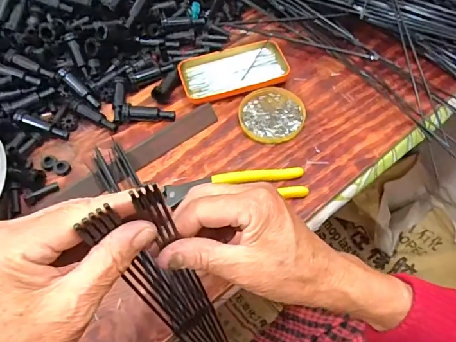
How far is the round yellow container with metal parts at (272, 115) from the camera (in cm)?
53.5
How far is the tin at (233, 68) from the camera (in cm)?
57.4
